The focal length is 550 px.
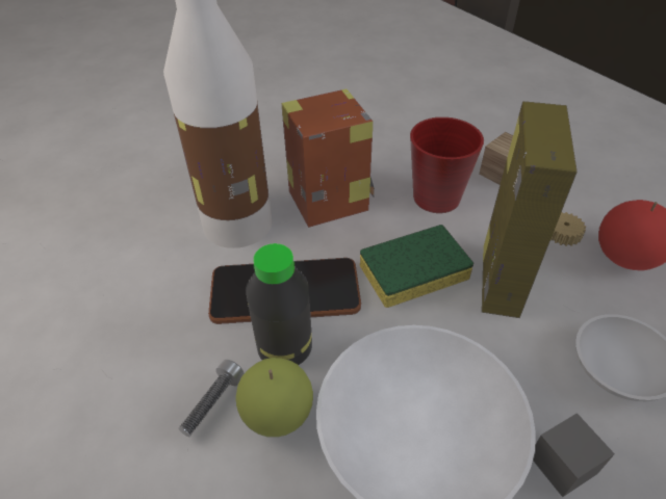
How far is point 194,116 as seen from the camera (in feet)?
1.532

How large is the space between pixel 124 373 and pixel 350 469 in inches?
8.49

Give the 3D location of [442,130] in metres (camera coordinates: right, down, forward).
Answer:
(0.122, -0.132, 0.606)

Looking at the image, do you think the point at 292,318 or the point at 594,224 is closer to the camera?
the point at 292,318

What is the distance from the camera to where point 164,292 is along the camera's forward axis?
53.9 cm

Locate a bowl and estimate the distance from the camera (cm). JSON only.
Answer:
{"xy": [425, 418], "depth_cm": 44.1}

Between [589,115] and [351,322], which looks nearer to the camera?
[351,322]

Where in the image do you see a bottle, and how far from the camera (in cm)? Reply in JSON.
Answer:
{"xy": [279, 306], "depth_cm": 41.8}

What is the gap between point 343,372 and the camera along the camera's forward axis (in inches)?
17.59

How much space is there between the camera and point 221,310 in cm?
51.3

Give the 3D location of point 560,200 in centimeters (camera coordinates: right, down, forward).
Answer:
(16.9, -3.7, 40.8)

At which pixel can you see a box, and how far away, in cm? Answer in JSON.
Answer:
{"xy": [328, 156], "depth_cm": 54.2}

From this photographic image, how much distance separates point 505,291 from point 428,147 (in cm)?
20.4

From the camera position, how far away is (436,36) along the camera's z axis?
36.13 inches

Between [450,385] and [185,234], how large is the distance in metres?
0.320

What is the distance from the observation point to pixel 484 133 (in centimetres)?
72.2

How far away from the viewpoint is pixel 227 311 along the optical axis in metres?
0.512

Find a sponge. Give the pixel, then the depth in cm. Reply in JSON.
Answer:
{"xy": [415, 265], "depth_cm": 52.7}

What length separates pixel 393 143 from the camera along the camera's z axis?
70.8cm

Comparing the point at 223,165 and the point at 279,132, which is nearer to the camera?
the point at 223,165

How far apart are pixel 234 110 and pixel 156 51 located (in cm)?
51.1
